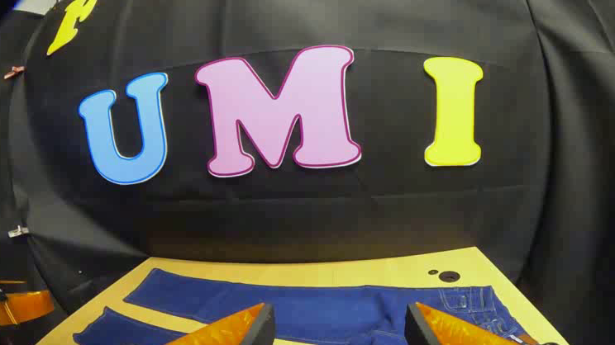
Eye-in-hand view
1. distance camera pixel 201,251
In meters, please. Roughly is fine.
0.72
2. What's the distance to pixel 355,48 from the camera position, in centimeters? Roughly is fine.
52
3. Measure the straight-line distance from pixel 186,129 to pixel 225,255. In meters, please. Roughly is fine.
0.41
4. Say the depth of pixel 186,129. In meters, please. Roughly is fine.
0.59
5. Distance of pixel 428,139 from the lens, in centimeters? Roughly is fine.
58
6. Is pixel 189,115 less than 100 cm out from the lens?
Yes
